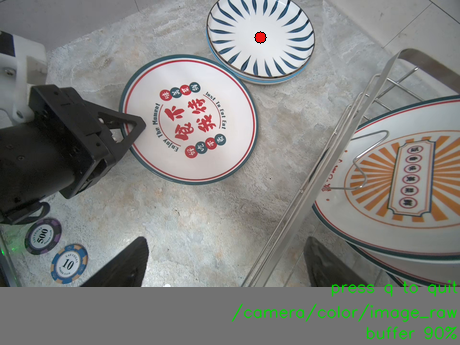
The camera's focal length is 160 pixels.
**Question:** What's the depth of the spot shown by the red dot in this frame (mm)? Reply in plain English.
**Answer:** From the viewpoint of this photo, the spot shown by the red dot is 310 millimetres away.

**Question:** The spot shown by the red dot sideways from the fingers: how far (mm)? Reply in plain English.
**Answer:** Taken left-right from the claw, the spot shown by the red dot is located 79 millimetres to the right.

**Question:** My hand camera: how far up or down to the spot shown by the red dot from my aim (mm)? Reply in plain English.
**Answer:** Looking through the wrist camera, the vertical separation between the gripper's forward line and the spot shown by the red dot is 137 millimetres up.

